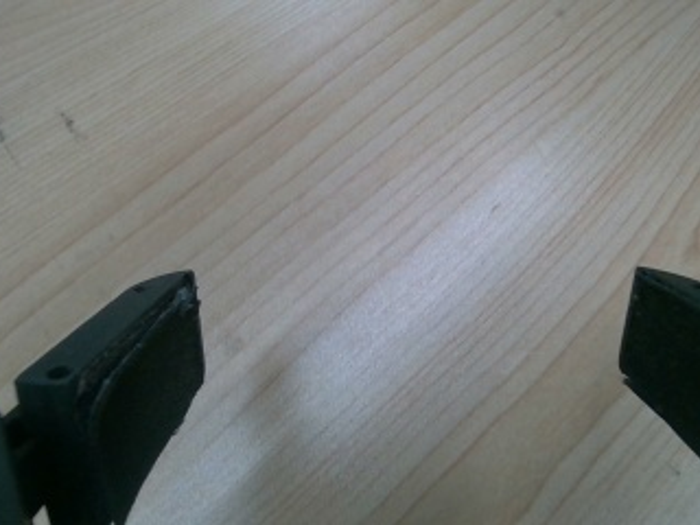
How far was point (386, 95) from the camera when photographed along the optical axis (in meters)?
0.162

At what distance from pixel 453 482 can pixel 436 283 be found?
0.174 feet

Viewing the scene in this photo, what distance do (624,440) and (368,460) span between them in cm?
6.6

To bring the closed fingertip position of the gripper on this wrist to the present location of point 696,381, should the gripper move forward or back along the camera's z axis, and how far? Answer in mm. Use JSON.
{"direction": "back", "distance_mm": 37}

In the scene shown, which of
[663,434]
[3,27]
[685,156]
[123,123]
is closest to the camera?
[663,434]

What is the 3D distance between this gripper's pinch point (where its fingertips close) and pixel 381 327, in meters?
0.024

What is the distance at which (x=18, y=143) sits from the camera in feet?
0.550

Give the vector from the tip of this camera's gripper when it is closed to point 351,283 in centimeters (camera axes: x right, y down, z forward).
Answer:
(-1.2, -0.1, 2.7)

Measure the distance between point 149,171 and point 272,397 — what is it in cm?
8.6

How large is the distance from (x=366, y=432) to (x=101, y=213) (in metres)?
0.108

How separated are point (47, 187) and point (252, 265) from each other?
0.257ft

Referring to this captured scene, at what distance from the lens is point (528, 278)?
136 mm

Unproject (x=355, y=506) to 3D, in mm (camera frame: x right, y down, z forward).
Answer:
(1, 62, 119)

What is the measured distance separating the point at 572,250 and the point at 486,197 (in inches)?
1.16

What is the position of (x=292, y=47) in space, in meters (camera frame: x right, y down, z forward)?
(-0.021, -0.079, 0.173)

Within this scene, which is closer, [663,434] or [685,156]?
[663,434]

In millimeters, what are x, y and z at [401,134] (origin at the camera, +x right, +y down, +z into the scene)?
(17, -42, 157)

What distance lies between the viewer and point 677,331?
0.079 metres

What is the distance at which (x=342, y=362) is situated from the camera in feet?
0.434

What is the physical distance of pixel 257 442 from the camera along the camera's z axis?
12.6 centimetres

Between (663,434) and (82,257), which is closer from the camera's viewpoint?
(663,434)

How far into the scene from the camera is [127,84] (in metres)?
0.173

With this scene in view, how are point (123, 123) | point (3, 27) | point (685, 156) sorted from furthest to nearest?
point (3, 27) > point (123, 123) > point (685, 156)

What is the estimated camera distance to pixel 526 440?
0.121 metres

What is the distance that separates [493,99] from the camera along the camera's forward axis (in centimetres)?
15.9

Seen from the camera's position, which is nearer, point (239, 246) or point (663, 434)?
point (663, 434)

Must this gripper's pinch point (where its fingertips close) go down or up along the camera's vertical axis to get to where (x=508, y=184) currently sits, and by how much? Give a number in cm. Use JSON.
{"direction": "up", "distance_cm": 3.2}
